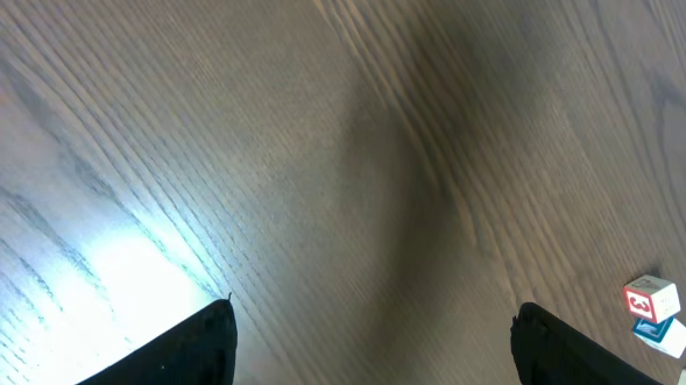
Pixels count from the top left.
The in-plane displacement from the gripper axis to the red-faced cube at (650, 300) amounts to 0.258 metres right and 0.177 metres down.
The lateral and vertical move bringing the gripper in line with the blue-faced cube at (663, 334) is 0.272 metres right and 0.208 metres down.
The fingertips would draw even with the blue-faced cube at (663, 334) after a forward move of 0.187 metres.
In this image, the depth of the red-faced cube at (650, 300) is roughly 0.351 metres.
